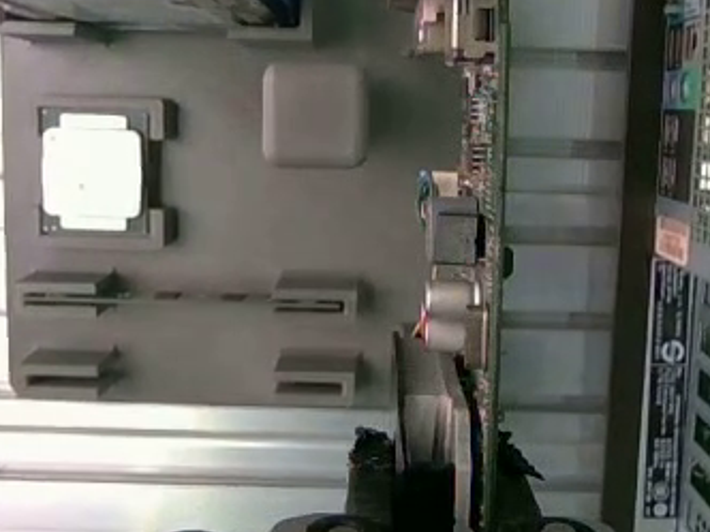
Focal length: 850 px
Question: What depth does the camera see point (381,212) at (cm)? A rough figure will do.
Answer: 38

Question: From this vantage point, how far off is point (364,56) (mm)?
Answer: 367

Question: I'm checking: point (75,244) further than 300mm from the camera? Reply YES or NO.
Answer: YES

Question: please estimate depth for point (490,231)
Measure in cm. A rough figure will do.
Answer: 14

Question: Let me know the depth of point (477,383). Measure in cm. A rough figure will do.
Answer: 14

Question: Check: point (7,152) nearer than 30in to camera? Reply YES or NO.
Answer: YES

